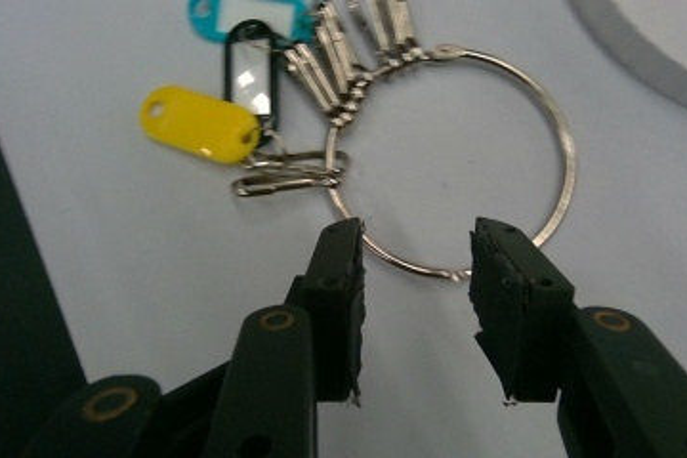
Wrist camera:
**Question:** How wide does the yellow tag measure, in cm? Roughly is fine. Leave out the unit.
**Answer:** 2

